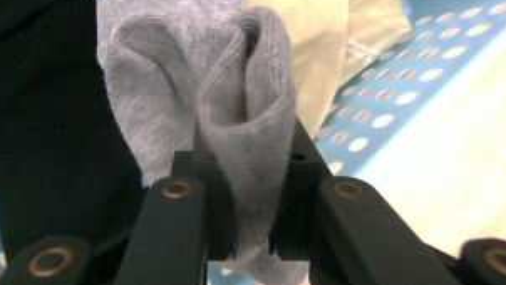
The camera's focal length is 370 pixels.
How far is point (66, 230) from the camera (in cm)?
19.5
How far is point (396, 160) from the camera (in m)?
0.236
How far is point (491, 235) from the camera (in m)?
0.250
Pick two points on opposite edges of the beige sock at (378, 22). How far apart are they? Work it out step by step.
True span ≈ 3.5 cm
Endpoints: (348, 19), (410, 26)
Apparent span = sqrt((410 - 348)^2 + (26 - 19)^2) = 62 px
